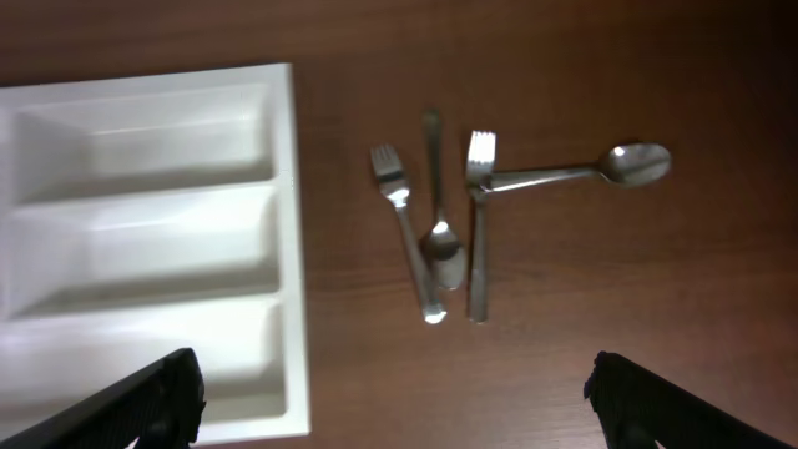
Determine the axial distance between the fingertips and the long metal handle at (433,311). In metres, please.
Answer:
0.253 metres
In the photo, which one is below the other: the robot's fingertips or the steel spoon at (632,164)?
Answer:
the robot's fingertips
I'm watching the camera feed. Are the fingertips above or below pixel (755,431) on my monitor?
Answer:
above
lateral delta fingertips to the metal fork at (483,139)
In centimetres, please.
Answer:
9.1 centimetres right
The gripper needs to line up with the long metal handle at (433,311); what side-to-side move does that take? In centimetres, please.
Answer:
3.5 centimetres right
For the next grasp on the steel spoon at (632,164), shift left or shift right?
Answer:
right
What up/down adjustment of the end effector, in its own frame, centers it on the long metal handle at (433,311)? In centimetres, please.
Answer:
17.1 centimetres down
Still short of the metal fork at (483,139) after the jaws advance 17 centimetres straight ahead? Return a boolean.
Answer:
true
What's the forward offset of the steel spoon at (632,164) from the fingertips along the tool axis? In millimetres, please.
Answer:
340 millimetres
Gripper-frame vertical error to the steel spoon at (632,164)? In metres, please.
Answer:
0.048 metres down
